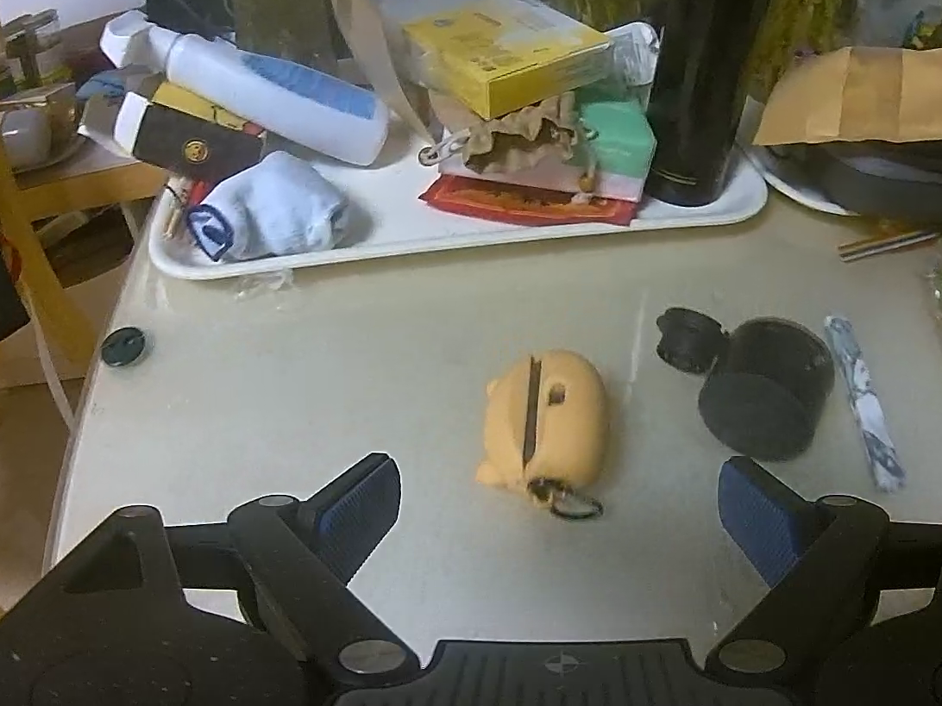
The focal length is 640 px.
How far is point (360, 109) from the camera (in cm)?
41.4
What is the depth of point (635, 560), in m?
0.26
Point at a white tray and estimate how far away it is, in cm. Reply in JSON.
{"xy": [394, 246], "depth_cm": 36.3}
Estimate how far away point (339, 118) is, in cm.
40.4
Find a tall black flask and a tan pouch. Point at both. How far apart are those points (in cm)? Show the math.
Tall black flask: pixel (718, 40), depth ~ 36.2 cm
Tan pouch: pixel (543, 423), depth ~ 25.7 cm
Gap across the image ~ 23.9 cm
Depth gap = 36.2 - 25.7 = 10.5 cm
Straight-line distance = sqrt(gap across the image**2 + depth gap**2) = sqrt(23.9**2 + 10.5**2) = 26.1 cm
